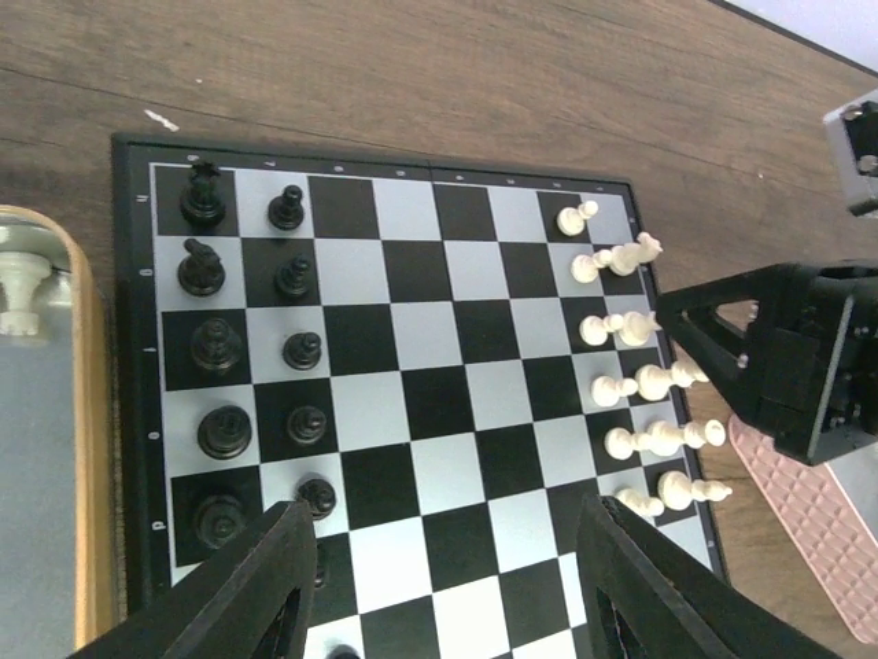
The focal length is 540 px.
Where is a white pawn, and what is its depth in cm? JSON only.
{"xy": [608, 390], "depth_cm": 27.9}
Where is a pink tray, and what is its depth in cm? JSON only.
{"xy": [827, 529], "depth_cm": 31.5}
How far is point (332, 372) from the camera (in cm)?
22.9
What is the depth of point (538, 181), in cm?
30.6
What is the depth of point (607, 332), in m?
0.297
